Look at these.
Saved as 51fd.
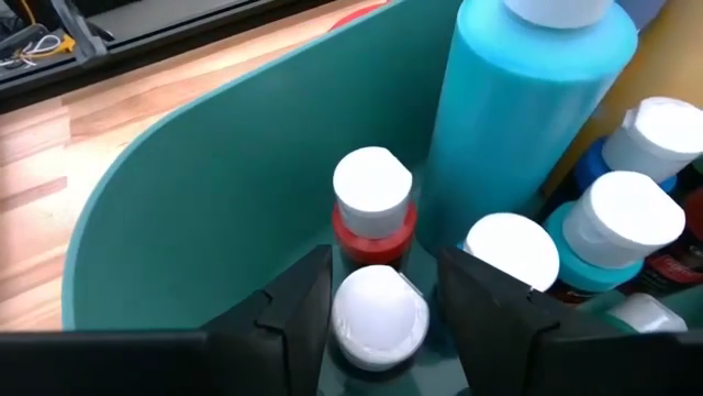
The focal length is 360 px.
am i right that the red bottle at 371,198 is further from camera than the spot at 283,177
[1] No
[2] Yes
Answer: 1
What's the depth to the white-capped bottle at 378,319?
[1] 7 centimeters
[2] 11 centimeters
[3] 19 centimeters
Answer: 2
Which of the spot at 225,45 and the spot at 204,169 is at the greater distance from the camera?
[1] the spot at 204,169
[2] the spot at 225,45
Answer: 2
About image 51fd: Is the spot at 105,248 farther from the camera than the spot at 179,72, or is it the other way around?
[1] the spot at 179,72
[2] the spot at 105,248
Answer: 1
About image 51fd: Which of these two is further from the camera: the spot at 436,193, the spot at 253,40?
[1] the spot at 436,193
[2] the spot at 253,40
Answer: 2
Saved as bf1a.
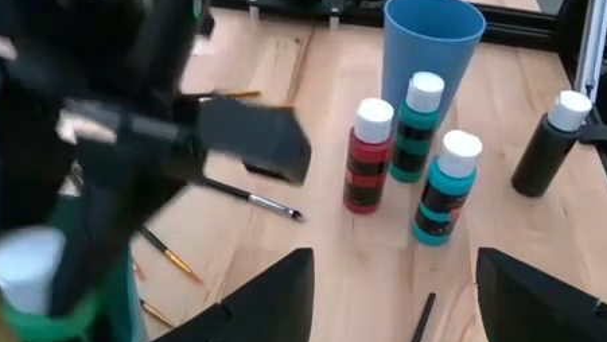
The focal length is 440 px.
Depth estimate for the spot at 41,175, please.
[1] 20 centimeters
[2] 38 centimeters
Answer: 1
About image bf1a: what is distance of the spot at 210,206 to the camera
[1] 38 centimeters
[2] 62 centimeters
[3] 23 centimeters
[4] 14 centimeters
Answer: 1
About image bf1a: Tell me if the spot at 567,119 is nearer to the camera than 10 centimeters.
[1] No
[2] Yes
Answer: 1
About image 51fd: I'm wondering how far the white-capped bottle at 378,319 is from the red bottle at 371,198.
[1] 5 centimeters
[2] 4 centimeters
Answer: 2
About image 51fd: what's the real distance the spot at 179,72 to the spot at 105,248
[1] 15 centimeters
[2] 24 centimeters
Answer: 2
